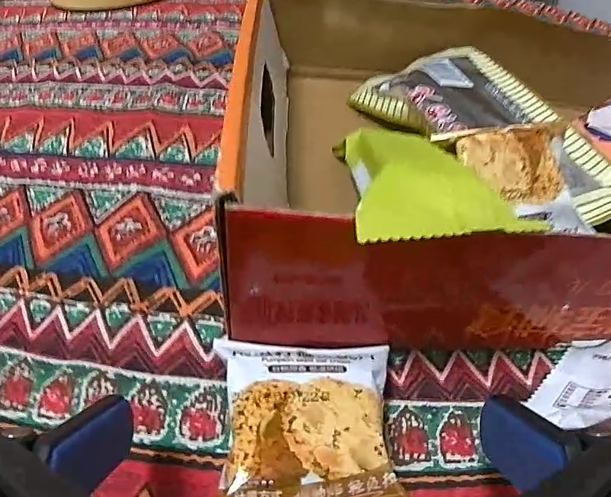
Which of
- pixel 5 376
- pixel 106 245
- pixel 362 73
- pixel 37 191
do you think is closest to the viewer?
pixel 5 376

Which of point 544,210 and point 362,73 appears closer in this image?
point 544,210

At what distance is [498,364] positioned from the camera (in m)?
0.204

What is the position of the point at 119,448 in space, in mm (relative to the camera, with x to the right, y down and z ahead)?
(-47, 50, 125)

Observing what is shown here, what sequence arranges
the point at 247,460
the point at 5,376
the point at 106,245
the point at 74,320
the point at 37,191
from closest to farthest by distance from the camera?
the point at 247,460 < the point at 5,376 < the point at 74,320 < the point at 106,245 < the point at 37,191

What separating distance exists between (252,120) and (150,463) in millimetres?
129

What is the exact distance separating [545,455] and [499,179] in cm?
13.6

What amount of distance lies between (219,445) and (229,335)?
0.135 feet

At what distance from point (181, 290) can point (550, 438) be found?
156 mm

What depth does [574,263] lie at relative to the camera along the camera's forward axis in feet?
0.542

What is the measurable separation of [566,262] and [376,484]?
0.093 metres

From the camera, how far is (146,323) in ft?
0.669

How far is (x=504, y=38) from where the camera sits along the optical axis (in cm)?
33.7

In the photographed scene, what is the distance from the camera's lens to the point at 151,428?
173 millimetres

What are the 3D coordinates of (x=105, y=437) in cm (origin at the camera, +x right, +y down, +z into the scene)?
(-4.8, 4.5, 11.8)

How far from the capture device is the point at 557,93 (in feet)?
1.199

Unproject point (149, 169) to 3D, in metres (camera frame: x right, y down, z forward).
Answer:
(-0.081, -0.041, 0.273)

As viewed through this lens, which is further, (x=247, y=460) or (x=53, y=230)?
(x=53, y=230)

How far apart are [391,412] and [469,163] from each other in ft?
0.346

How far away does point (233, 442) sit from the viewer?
14.9cm

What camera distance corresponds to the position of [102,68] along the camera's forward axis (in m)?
0.358

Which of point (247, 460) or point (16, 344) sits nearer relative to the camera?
point (247, 460)

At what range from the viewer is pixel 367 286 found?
0.172 meters
